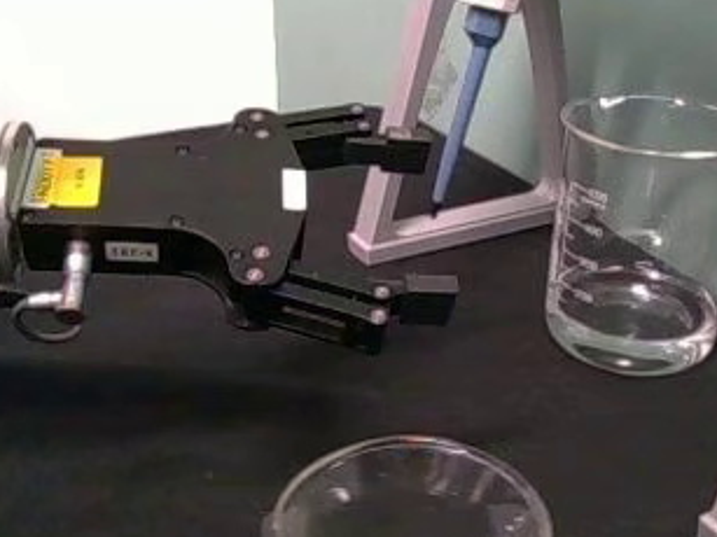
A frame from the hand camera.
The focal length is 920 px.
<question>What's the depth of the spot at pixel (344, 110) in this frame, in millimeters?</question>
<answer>366 mm.</answer>
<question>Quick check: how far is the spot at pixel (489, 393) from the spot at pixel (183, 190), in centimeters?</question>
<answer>18.9 cm.</answer>
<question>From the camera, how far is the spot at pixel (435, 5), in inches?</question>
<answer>19.6 in.</answer>
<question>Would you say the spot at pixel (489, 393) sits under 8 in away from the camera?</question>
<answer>No.</answer>
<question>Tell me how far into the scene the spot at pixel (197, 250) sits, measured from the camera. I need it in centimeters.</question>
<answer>31.4 cm.</answer>
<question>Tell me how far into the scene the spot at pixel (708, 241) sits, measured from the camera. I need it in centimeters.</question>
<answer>42.2 cm.</answer>
